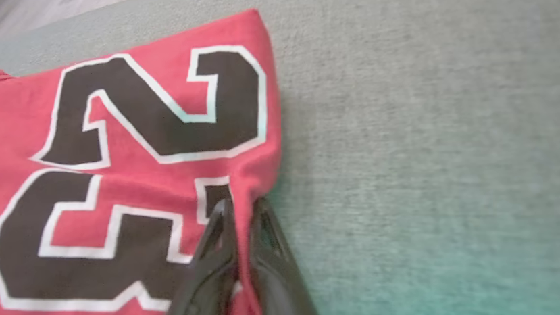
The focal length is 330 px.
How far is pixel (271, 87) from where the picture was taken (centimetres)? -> 10.6 centimetres
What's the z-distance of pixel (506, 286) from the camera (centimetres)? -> 7.9 centimetres
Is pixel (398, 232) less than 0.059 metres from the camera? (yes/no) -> no
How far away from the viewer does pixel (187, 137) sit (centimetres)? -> 9.8 centimetres
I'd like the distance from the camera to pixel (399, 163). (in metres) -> 0.104 metres
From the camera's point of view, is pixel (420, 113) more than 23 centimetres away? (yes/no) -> no
